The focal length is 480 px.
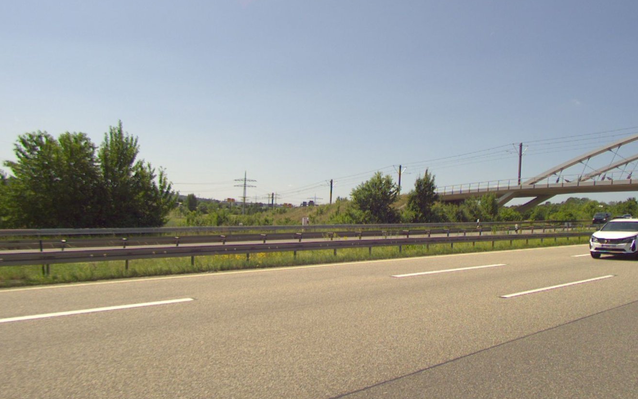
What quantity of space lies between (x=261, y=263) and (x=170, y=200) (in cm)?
2063

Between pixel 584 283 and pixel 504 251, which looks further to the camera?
pixel 504 251

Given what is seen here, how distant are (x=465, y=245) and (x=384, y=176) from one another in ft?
75.5

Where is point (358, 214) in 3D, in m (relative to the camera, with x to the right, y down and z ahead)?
(3.80, 1.43, 45.69)

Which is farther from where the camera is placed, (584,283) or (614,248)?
(614,248)

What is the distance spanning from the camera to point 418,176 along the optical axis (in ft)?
177

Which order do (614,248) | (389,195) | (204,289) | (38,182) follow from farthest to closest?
(389,195), (38,182), (614,248), (204,289)

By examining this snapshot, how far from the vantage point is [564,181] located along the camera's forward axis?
66822 mm

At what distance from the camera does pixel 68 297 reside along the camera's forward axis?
9.60m

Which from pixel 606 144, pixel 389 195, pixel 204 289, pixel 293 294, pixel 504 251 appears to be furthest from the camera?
pixel 606 144

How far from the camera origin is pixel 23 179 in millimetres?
28759

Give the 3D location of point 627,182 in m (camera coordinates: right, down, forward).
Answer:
(38.78, -2.00, 59.92)

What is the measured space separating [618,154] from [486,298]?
210 feet

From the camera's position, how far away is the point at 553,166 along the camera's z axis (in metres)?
69.2

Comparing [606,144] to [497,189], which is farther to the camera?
[497,189]

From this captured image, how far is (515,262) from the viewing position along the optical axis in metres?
17.2

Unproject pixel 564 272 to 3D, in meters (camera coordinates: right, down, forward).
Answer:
(7.00, 2.02, 13.48)

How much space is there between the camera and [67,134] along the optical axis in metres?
29.7

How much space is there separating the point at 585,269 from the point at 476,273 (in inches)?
156

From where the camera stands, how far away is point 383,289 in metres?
10.3

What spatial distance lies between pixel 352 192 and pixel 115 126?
959 inches

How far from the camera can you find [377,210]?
161 feet

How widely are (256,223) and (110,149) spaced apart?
42.0 feet
